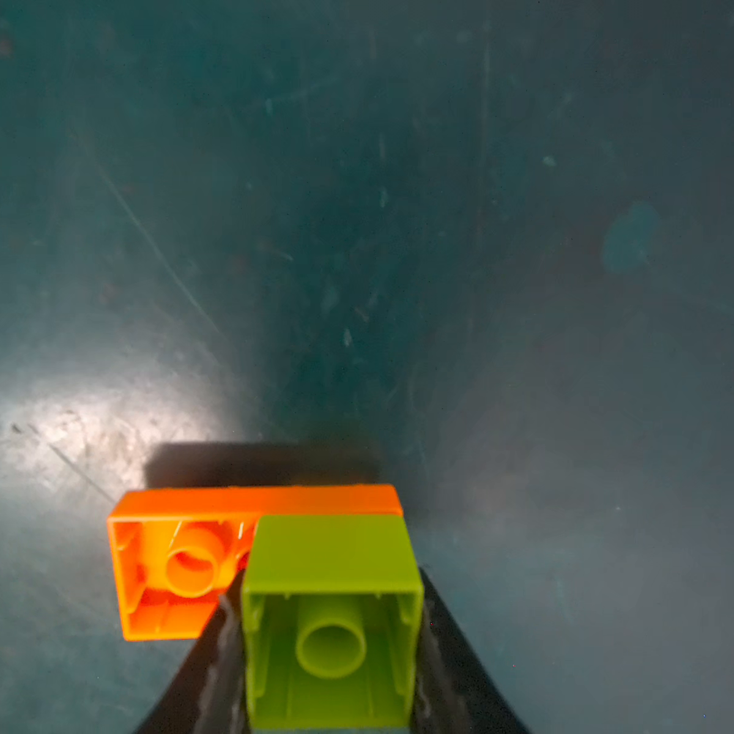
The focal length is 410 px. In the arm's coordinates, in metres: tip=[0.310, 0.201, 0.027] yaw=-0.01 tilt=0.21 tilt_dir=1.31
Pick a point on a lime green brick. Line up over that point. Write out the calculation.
Lime green brick: pixel (330, 552)
Where the gripper would land: (324, 593)
Error right in the image ~ 0.001 m
Error up in the image ~ 0.019 m
Image right, in the arm's axes = (cos(yaw), sin(yaw)) = (cos(-0.01), sin(-0.01)) = (1.000, -0.010)
Image up, in the arm's axes = (-sin(yaw), cos(yaw)) = (0.010, 1.000)
Move = error right * image right + error up * image up = 0.001 * (1.000, -0.010) + 0.019 * (0.010, 1.000) = (0.001, 0.019) m
Target = tip + move = (0.310, 0.201) + (0.001, 0.019) = (0.311, 0.220) m
Distance to move = sqrt(0.001**2 + 0.019**2) = 0.019 m
Lined up already (within 0.02 m)? 0.019 < 0.02, so yes
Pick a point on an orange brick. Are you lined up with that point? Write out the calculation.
Orange brick: pixel (180, 566)
Where the gripper would land: (324, 593)
Error right in the image ~ -0.035 m
Error up in the image ~ 0.003 m
Image right, in the arm's axes = (cos(yaw), sin(yaw)) = (cos(-0.01), sin(-0.01)) = (1.000, -0.010)
Image up, in the arm's axes = (-sin(yaw), cos(yaw)) = (0.010, 1.000)
Move = error right * image right + error up * image up = -0.035 * (1.000, -0.010) + 0.003 * (0.010, 1.000) = (-0.035, 0.003) m
Target = tip + move = (0.310, 0.201) + (-0.035, 0.003) = (0.275, 0.204) m
Distance to move = sqrt((-0.035)**2 + 0.003**2) = 0.035 m
Lined up (within 0.02 m)? 0.035 >= 0.02, so no
